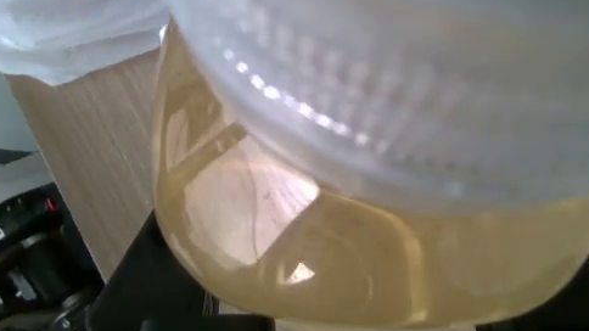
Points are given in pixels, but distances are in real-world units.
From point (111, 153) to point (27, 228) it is 695 millimeters.
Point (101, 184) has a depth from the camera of 331 millimeters.
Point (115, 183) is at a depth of 332 millimeters.
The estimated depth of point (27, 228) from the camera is 869 millimeters.
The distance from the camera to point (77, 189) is 327 millimeters.
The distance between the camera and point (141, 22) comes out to 320 millimeters.
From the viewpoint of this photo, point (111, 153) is 338 millimeters away.
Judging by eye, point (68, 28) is 298 millimeters from the camera.
